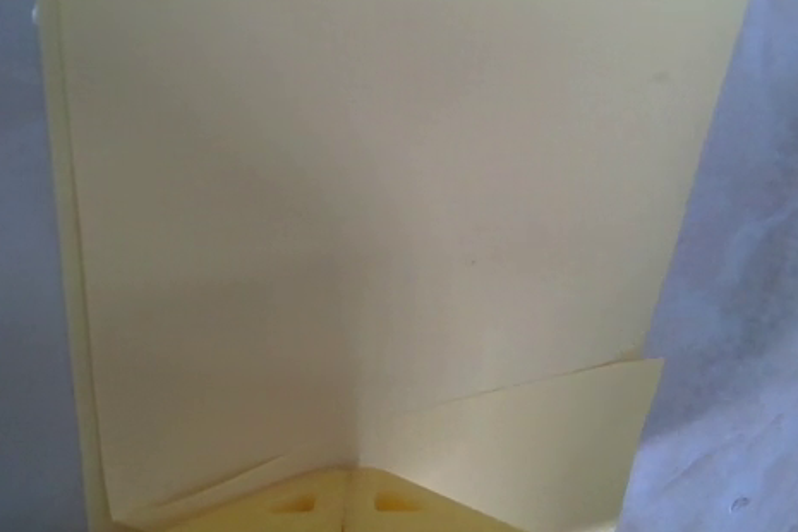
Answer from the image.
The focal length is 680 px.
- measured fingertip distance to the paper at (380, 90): 56mm
